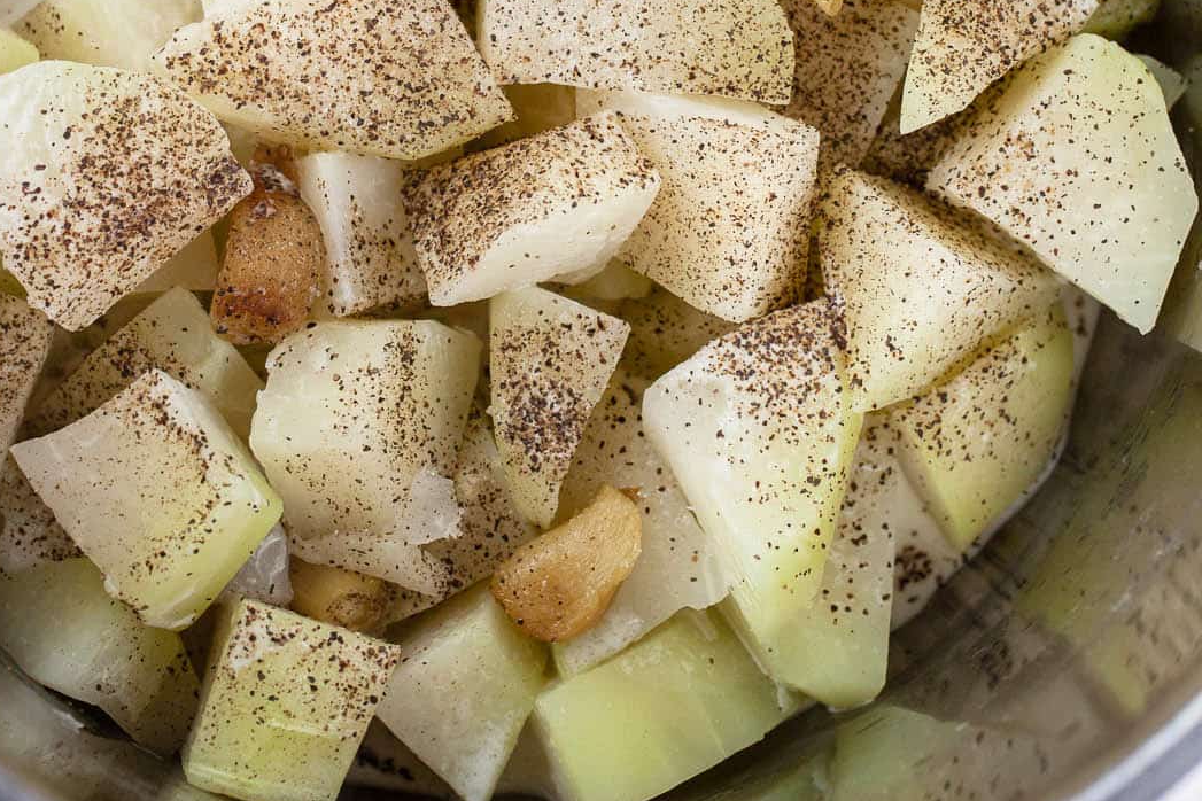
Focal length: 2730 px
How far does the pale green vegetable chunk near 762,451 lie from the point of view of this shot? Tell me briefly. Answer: In camera coordinates, the pale green vegetable chunk near 762,451 has a depth of 36.3 cm.
